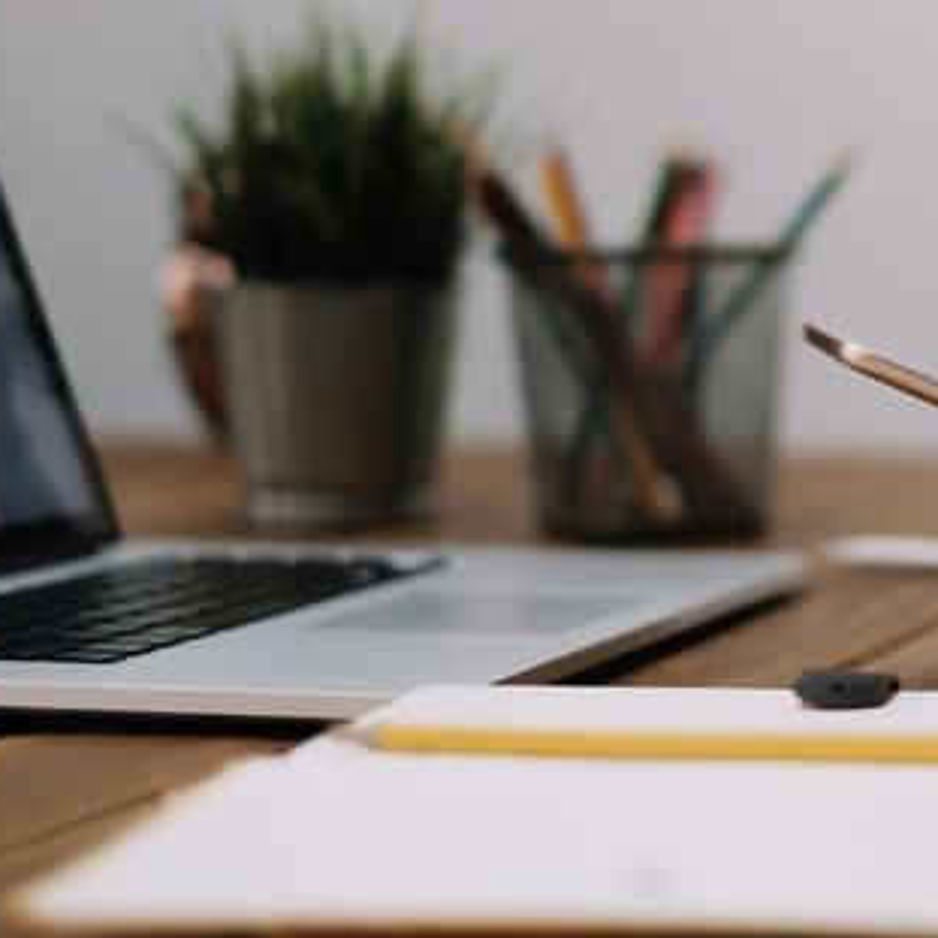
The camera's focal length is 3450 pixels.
true width of the grey plant pot:
8.2 cm
the mesh pencil holder width (real):
9.2 cm
the yellow pencil camera range:
78.4 cm
